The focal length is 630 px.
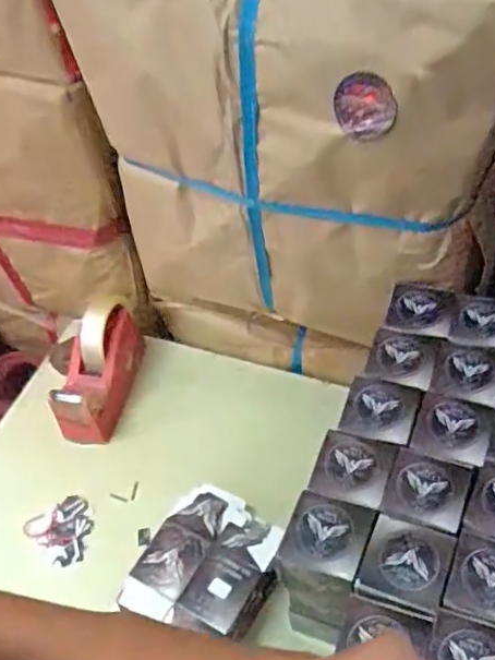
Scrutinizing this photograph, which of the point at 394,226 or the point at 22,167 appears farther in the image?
the point at 22,167

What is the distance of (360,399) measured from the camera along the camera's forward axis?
0.536 meters

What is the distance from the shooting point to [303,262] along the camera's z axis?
2.117ft

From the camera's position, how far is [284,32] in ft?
1.616

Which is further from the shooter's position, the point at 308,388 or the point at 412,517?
the point at 308,388

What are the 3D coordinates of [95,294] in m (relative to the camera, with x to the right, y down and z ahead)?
(-0.196, -0.043, 0.855)

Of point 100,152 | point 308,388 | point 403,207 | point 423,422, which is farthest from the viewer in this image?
point 308,388

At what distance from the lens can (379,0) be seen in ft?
1.496

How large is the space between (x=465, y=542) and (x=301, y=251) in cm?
32.1

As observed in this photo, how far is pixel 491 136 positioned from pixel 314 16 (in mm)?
163

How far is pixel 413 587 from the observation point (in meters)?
0.420

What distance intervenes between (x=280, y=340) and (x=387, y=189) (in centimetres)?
30.3

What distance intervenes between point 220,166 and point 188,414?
0.329m

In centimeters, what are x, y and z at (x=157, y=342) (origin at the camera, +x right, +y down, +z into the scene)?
(-11.8, 1.9, 86.2)

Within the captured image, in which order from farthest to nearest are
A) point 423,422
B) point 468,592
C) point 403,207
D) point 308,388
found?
point 308,388, point 403,207, point 423,422, point 468,592

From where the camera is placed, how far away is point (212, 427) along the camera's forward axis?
791 millimetres

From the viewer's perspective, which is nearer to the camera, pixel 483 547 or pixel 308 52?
pixel 483 547

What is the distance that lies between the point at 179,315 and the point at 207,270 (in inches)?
5.51

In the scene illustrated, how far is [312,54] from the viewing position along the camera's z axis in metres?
0.490

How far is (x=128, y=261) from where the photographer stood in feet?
2.595

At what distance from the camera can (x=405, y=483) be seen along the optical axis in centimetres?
47.2

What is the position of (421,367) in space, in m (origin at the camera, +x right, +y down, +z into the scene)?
(0.153, 0.033, 0.545)

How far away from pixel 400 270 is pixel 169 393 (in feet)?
1.152
